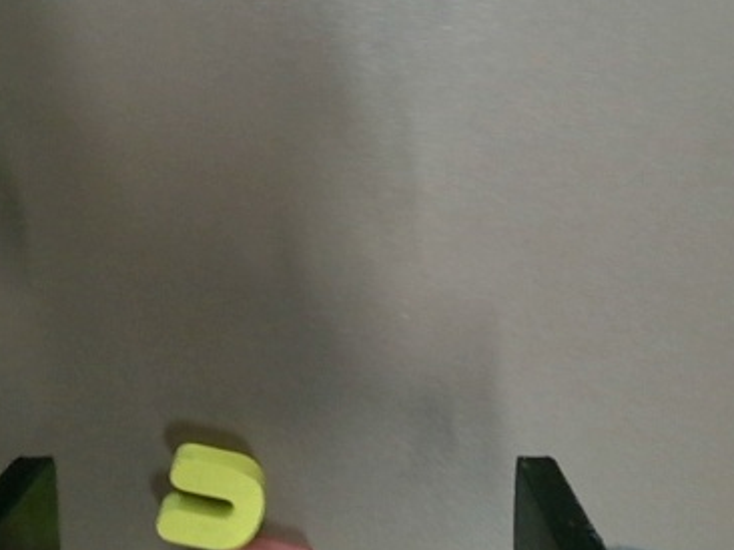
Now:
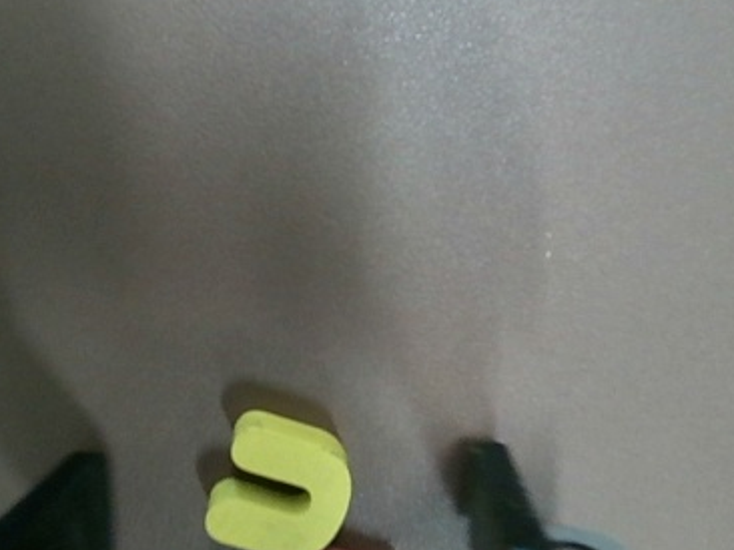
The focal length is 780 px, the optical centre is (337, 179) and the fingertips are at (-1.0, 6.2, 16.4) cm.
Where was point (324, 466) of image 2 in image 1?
[242, 484]
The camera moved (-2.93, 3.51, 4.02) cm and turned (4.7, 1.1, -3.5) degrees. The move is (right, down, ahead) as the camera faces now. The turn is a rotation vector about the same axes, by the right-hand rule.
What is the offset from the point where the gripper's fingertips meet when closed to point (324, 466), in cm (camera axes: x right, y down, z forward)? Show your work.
In image 1: (242, 484)
Lens distortion: small
Corrected for the turn = (242, 484) rotated by (-4.7, -1.1, 3.5) degrees = (202, 554)
Disparity in x = 202 - 324 = -122 px
Pixels from centre = 202 - 337 = -135 px
Depth = (focal length · move right - pixels from centre · move ahead) / disparity = (780 · (-2.93) - (-135) · 4.02) / (-122) = (-2285.4 - (-542.7)) / (-122) = -1742.7 / (-122) = 14.3 cm
Right of the camera = (x - centre x) · depth / focal length = (324 - 337) · 14.3 / 780 = -0.2 cm
Down from the camera = (y - centre y) · depth / focal length = (466 - 179) · 14.3 / 780 = 5.3 cm
From the fingertips = (right, down, depth) - fingertips = (-0.2, 5.3, 14.3) - (-1.0, 6.2, 16.4) = (0.8, -0.9, -2.1) cm
Between the fingers? maybe
